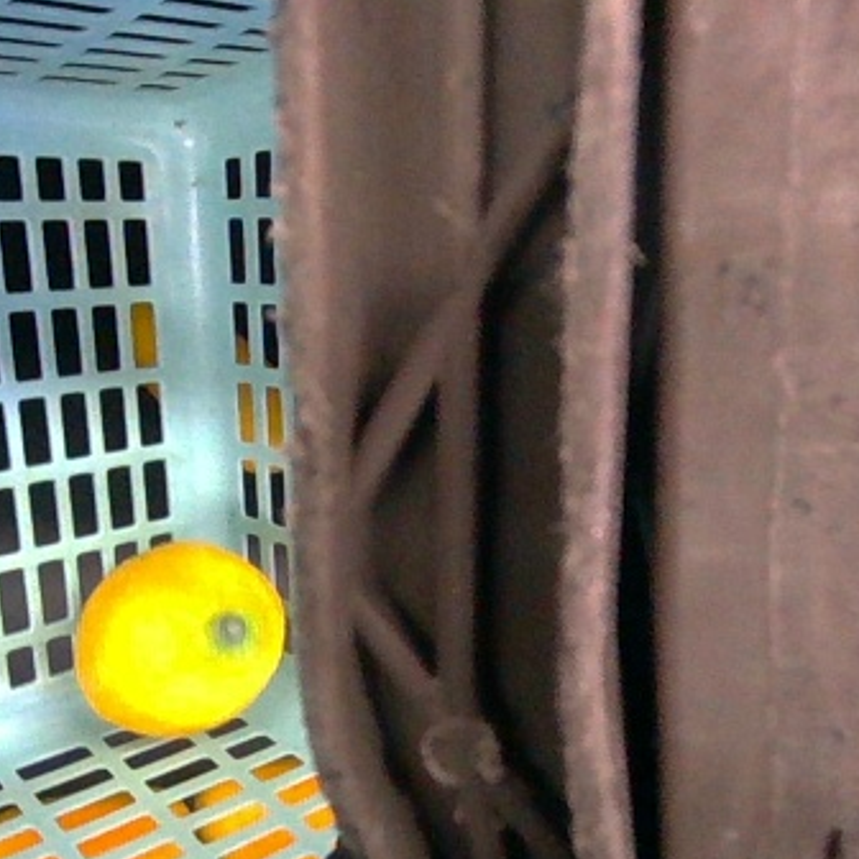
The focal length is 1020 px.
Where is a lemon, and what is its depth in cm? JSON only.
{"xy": [180, 642], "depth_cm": 31.8}
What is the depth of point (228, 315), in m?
0.336
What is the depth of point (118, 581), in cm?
32.6
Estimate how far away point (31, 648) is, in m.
0.342
